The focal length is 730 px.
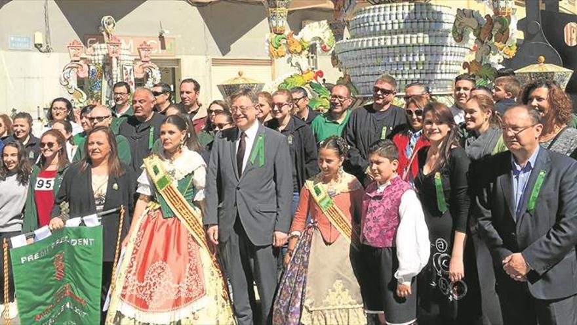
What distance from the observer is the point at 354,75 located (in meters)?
8.34

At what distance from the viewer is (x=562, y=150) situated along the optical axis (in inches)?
170

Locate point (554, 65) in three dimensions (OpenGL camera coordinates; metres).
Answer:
(3.27, 1.19, -8.93)

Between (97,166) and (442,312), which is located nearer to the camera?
(442,312)

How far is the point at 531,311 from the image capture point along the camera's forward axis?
155 inches

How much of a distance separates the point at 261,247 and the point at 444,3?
69.3ft

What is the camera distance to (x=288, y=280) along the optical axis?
5031mm

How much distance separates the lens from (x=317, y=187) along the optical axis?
499 centimetres

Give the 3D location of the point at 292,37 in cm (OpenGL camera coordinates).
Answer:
(5, 178, -1033)

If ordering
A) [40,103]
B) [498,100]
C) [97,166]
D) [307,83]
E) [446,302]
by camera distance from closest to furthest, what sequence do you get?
[446,302] < [97,166] < [498,100] < [307,83] < [40,103]

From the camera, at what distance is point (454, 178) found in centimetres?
444

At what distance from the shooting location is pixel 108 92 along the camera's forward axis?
663 inches

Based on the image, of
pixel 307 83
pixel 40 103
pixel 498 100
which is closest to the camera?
pixel 498 100

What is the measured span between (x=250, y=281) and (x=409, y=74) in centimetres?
363

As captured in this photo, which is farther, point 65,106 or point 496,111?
point 65,106

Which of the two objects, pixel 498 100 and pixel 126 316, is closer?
pixel 126 316

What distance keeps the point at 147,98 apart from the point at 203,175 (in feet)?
5.32

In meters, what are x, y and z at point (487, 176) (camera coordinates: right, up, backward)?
(1.12, -0.08, -4.11)

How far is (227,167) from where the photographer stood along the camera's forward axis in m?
5.19

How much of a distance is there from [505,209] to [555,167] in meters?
0.34

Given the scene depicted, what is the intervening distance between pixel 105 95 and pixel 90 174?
12.0 metres

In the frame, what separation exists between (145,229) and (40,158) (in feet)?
4.97

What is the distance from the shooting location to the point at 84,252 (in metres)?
5.21
